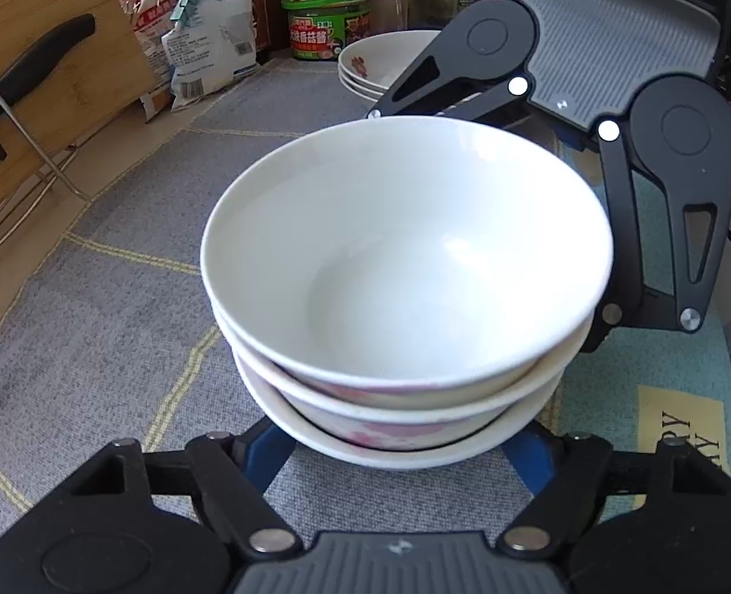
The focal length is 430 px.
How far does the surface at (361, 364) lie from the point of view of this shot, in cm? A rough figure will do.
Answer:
I'd estimate 13 centimetres.
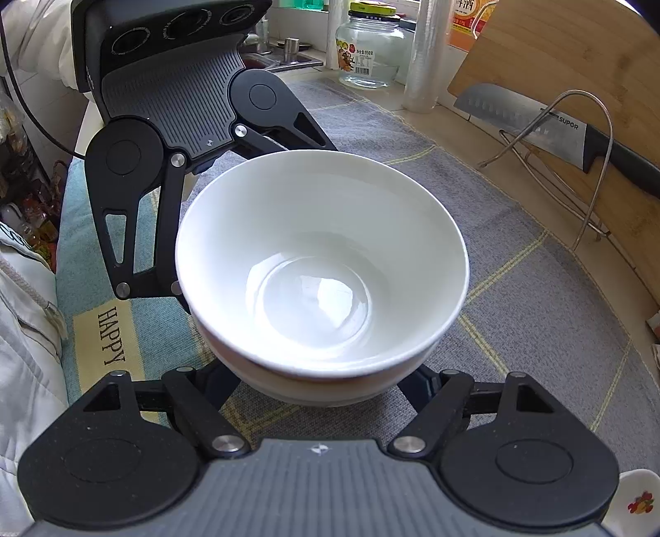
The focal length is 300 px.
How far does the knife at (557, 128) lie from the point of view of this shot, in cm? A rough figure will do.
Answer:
I'd estimate 20 centimetres.
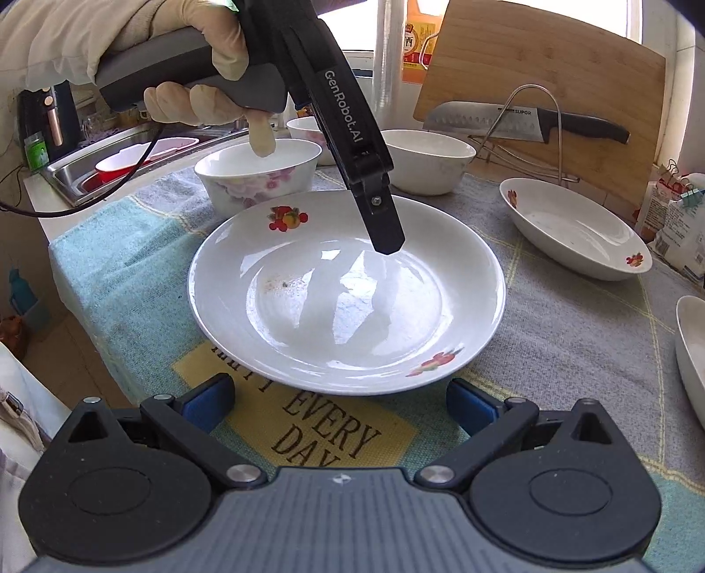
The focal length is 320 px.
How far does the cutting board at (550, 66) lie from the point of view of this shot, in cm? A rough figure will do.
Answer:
I'd estimate 29 centimetres.
